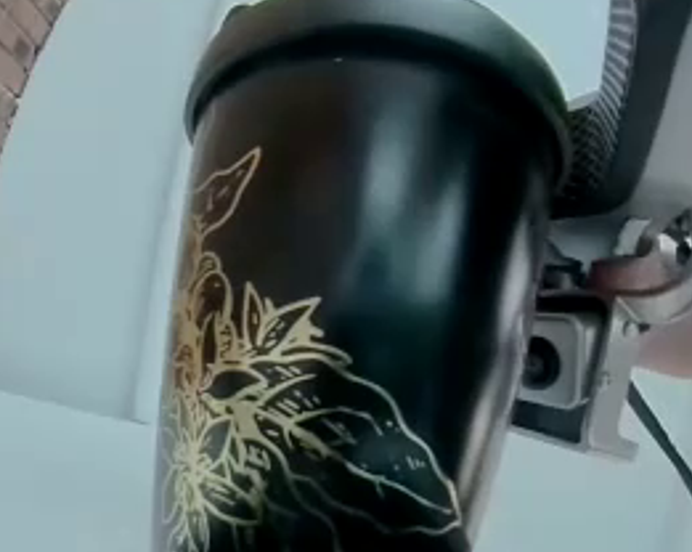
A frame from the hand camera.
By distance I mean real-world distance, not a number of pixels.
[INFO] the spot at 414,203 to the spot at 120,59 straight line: 778 millimeters
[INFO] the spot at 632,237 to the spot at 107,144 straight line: 696 millimeters
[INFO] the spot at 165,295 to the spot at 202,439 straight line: 503 millimeters
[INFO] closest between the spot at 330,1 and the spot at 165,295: the spot at 330,1
